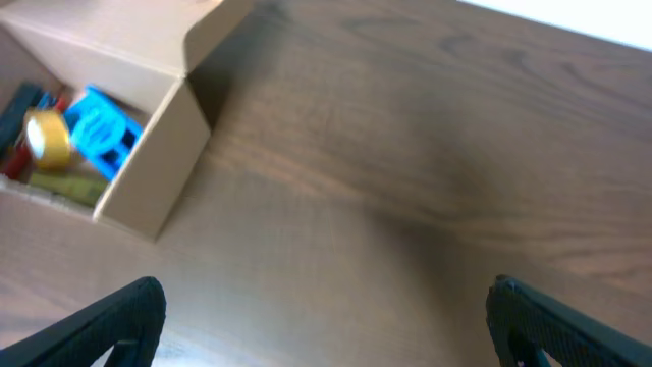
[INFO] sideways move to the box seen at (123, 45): 18.1 centimetres left
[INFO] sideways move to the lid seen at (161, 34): 15.2 centimetres left
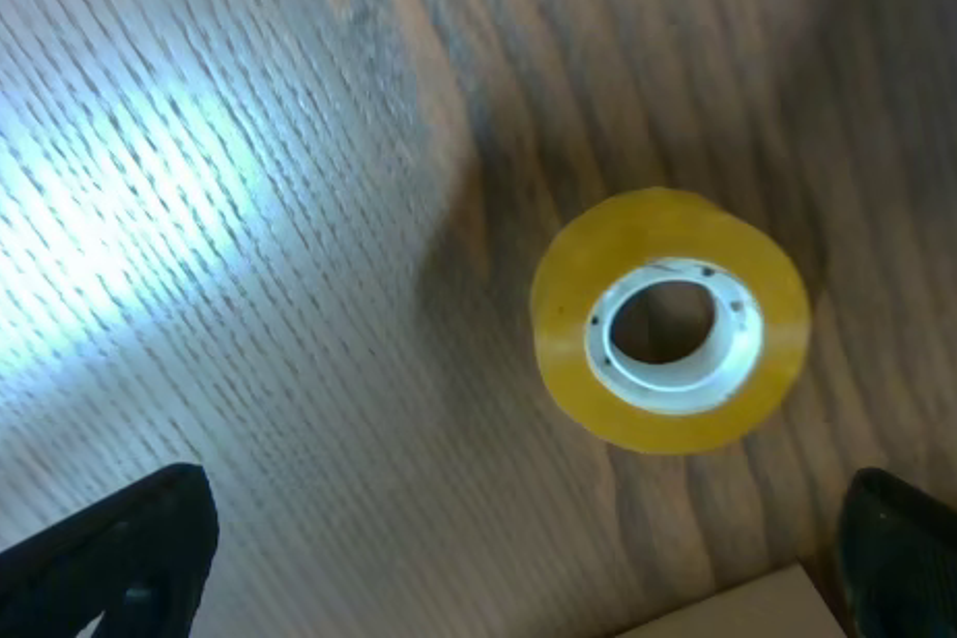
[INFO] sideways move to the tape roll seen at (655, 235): 2.7 centimetres right
